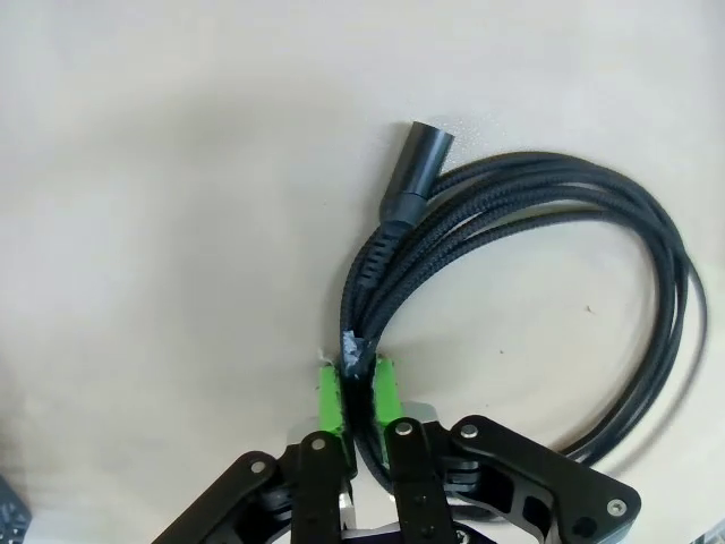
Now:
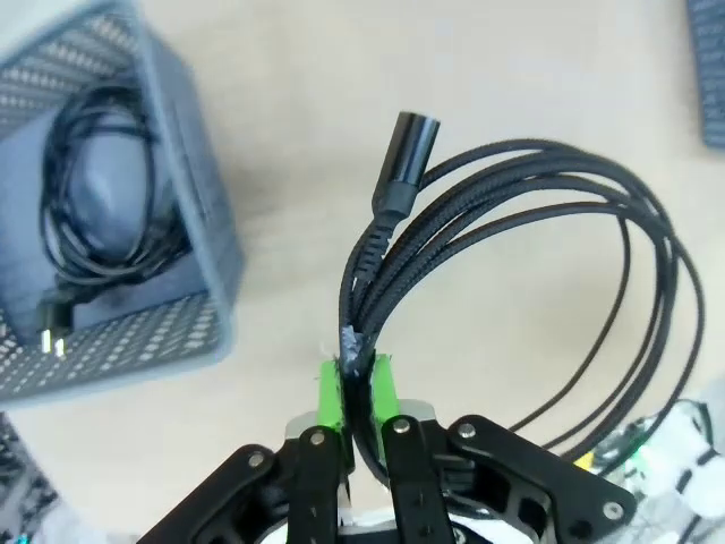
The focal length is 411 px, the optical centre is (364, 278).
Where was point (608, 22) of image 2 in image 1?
[626, 55]
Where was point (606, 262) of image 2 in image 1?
hidden
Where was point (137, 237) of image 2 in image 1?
out of view
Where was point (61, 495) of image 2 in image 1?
out of view
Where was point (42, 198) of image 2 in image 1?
out of view
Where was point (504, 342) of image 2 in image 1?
out of view
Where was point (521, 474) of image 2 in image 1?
on the gripper
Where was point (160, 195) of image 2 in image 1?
out of view
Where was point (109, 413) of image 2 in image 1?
out of view
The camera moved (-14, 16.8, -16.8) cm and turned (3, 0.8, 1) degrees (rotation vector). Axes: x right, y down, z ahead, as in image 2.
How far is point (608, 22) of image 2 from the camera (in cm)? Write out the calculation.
In image 1: (626, 55)
Lens distortion: too large to triangulate
Estimated depth ~ 29.4 cm
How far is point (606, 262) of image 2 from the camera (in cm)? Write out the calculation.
In image 1: hidden, so can't triangulate
Estimated depth ~ 37.5 cm
